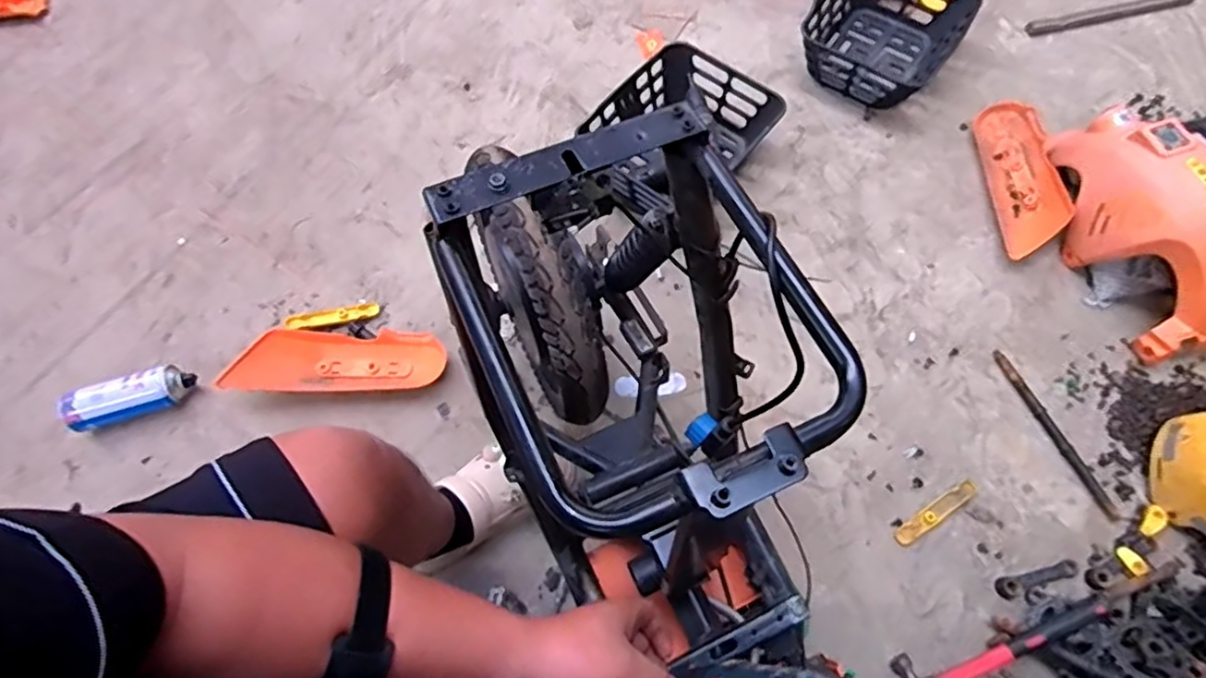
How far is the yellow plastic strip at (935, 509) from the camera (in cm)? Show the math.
Edges: (895, 540), (975, 484)
Real size ≈ 15.2 cm
Size in pixels = √((975 - 895)² + (540 - 484)²) = 98 px
Focal length ≈ 640 px
Depth = focal length · real size / size in pixels = 640 · 15.2 / 98 = 99.3 cm
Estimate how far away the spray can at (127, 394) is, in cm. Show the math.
Edges: (60, 416), (197, 376)
Real size ≈ 23.2 cm
Size in pixels = √((197 - 60)² + (416 - 376)²) = 143 px
Depth = focal length · real size / size in pixels = 640 · 23.2 / 143 = 103.8 cm
